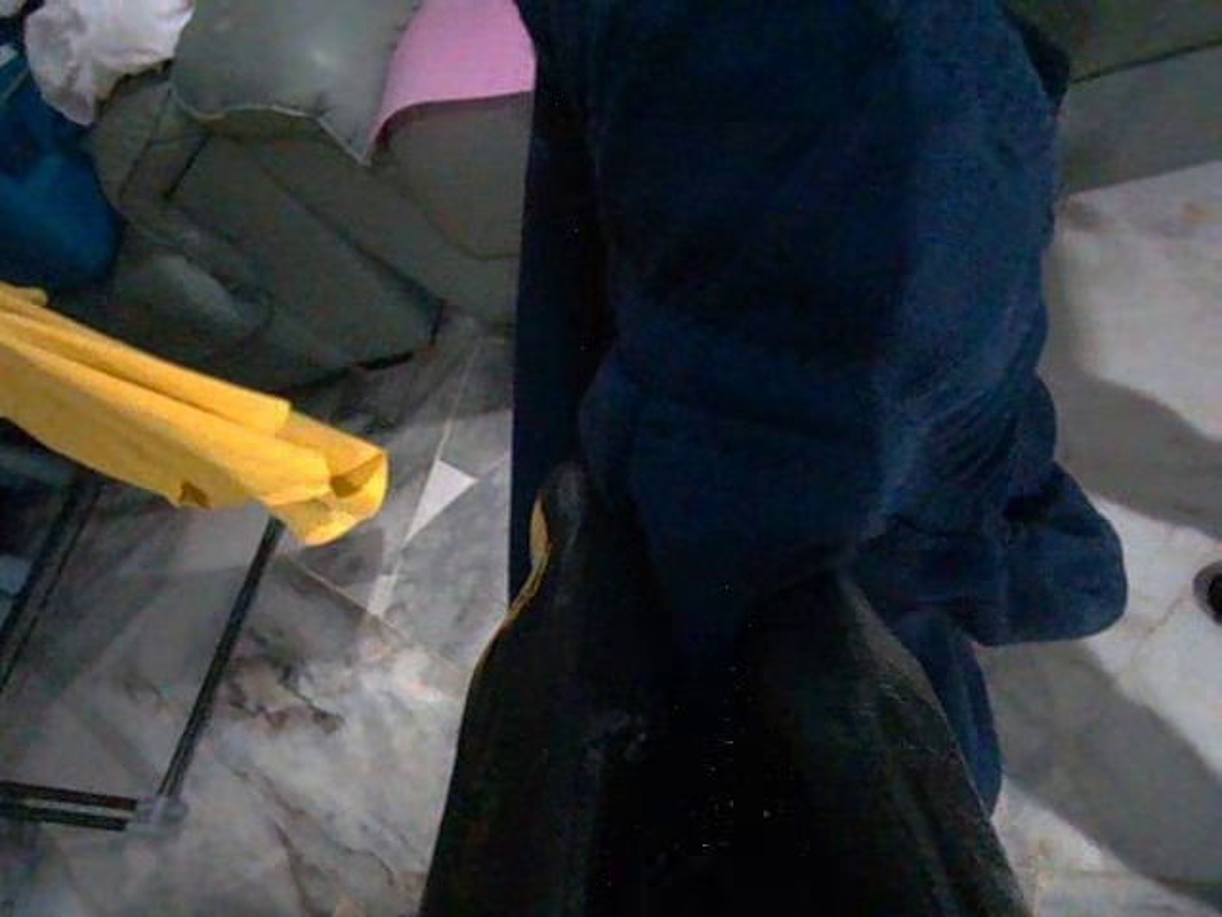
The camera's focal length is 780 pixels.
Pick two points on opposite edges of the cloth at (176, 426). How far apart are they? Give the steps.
Real span ~ 13.0 cm
Edges: (148, 489), (199, 375)
Apparent span = sqrt((199 - 148)**2 + (489 - 375)**2) = 125 px
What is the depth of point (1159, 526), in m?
0.694
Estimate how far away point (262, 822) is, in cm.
102.8
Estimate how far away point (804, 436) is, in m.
0.062
